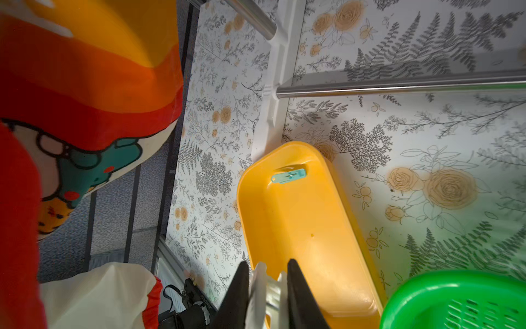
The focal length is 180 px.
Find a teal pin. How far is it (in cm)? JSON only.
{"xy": [288, 175], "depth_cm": 29.7}
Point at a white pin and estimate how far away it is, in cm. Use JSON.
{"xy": [256, 287], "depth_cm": 8.0}
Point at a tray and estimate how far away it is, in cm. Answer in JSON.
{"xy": [307, 242], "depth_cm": 29.7}
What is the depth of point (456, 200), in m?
0.20
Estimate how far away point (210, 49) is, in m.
0.50
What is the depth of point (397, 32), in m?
0.24
